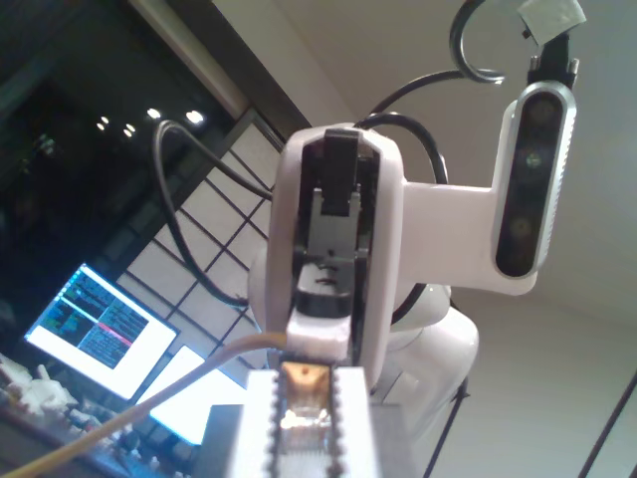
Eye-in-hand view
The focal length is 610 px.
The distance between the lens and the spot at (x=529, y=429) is 3.08 m.
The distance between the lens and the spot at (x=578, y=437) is 2.95 m.
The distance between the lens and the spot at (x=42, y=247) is 2.62 m.
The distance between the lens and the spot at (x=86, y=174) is 2.78 m.
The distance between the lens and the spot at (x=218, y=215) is 2.83 m.
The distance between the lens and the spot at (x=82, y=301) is 2.13 m.
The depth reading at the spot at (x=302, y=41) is 2.98 m.
